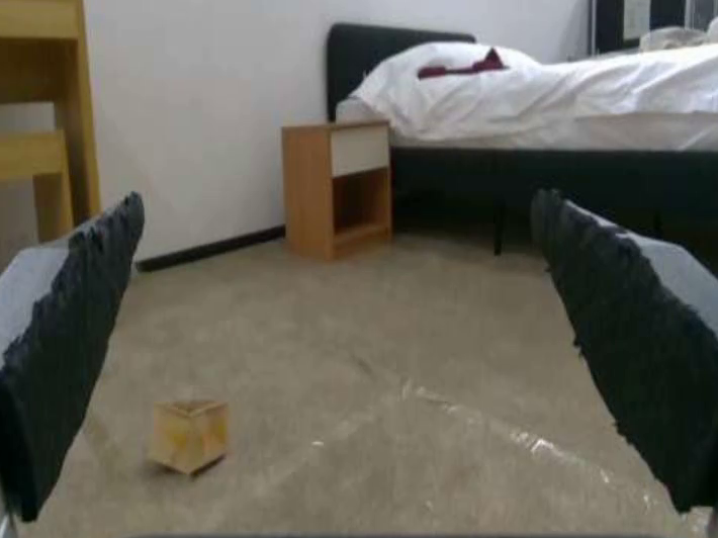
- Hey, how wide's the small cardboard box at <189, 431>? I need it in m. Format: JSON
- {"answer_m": 0.139}
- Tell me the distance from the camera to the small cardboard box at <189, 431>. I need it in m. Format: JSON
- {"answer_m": 0.905}
